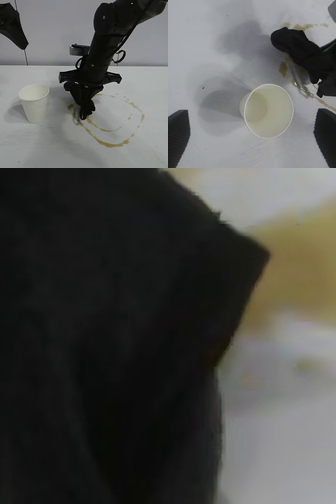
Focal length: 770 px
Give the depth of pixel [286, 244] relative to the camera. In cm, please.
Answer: 14.9 cm
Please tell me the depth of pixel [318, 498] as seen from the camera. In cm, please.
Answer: 15.2 cm
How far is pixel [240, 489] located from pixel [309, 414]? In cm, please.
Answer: 2.0 cm
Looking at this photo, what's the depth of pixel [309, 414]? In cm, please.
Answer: 15.1 cm
